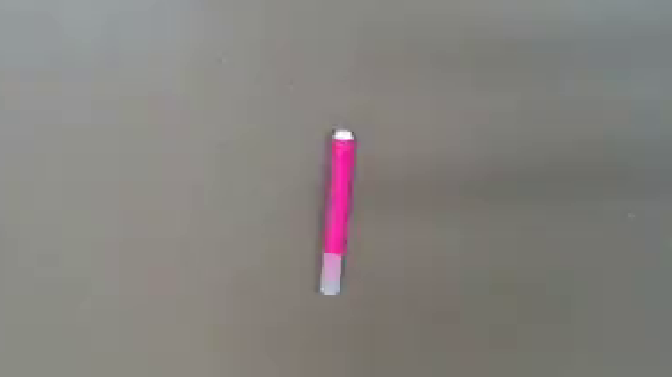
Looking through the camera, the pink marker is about 52.7 cm away.
